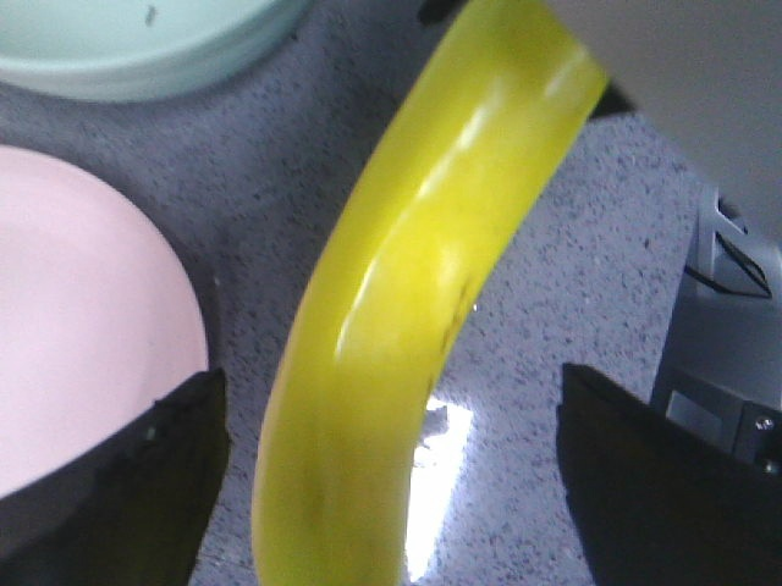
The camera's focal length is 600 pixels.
The separation between the fingertips and the pink plate at (102, 324) measures 190 millimeters.
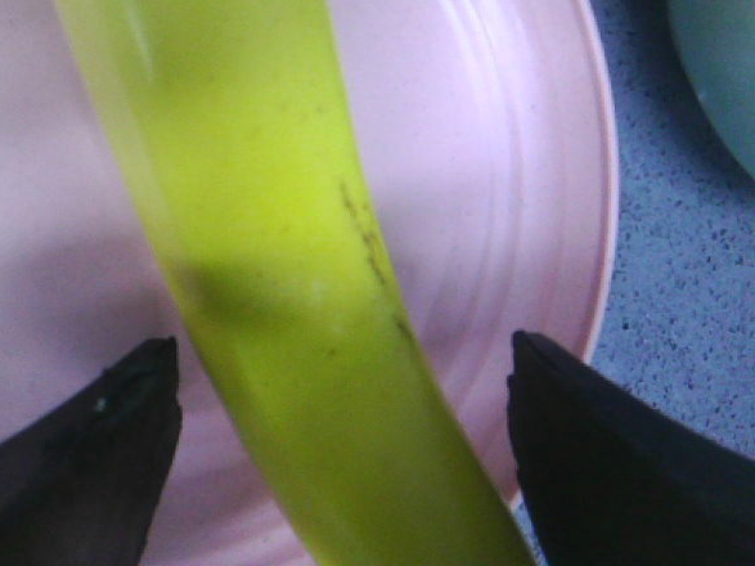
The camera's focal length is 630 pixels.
The separation between the fingertips and the plate at (473, 57) measures 93 millimeters.
